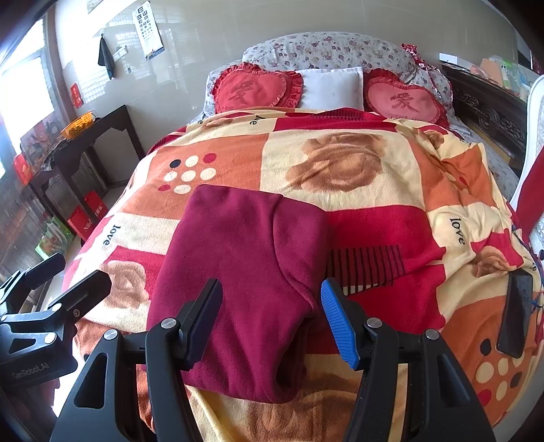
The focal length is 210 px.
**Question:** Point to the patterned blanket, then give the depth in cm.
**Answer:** (x=357, y=163), 33.0 centimetres

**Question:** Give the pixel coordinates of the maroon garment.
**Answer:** (x=244, y=281)

